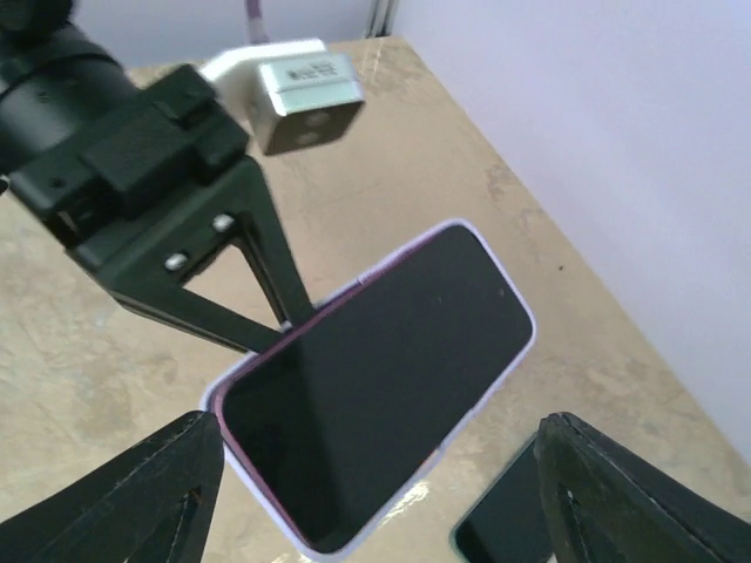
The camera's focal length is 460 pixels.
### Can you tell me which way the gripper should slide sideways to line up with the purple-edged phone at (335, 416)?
left

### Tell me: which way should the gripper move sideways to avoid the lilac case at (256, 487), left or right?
right

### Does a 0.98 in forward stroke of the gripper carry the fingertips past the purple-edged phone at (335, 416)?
no

